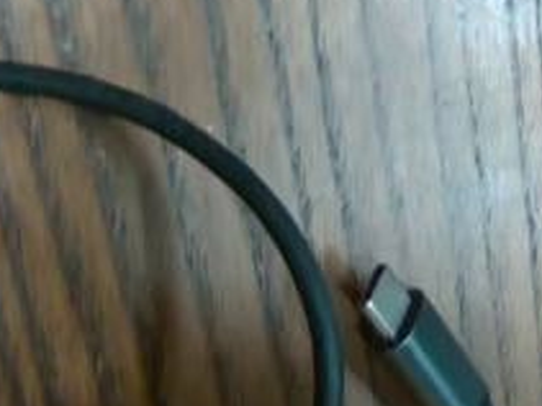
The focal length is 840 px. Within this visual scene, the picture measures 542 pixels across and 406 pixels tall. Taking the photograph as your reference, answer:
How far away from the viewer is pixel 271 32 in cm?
11.4

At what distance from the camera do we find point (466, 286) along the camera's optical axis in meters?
0.127

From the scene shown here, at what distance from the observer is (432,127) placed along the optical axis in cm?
12.2

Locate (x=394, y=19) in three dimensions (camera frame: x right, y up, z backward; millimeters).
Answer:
(18, 26, -118)

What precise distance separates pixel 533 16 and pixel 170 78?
0.056 meters

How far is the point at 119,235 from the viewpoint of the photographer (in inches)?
4.43

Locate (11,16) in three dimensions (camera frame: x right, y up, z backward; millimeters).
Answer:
(-31, 23, -105)

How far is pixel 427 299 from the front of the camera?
11.6 centimetres

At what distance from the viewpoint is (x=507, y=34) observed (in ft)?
0.404

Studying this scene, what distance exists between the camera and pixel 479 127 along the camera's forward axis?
12.4cm

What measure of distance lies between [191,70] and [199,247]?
2.4 cm

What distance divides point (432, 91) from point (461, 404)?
46 mm

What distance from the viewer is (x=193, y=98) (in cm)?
11.3

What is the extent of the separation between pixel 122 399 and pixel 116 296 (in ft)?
0.047

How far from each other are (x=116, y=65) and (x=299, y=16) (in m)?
0.025

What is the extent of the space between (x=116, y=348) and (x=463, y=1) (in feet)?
0.227

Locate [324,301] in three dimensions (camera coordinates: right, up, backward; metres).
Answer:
(0.008, -0.013, -0.115)

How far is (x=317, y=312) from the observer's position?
0.114m
